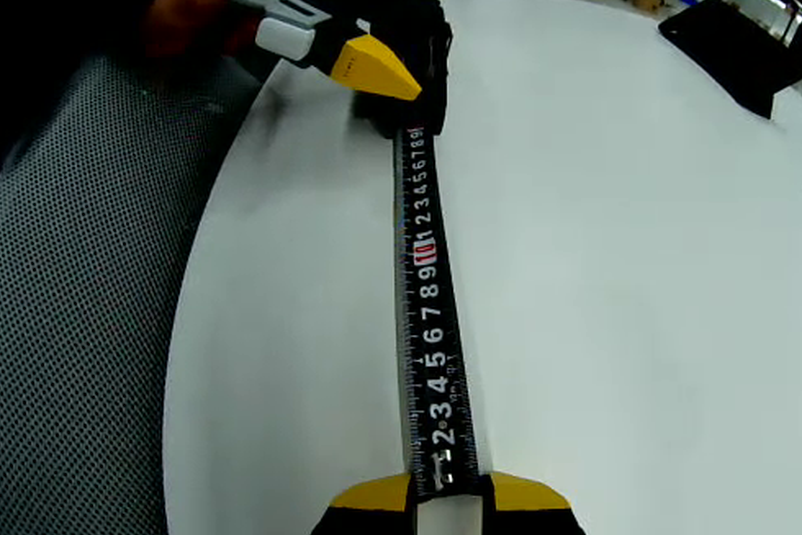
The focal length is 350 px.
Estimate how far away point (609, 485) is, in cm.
12.2
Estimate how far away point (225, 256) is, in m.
0.169
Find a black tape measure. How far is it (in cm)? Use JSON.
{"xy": [444, 467], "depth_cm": 10.7}
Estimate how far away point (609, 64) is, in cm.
24.6
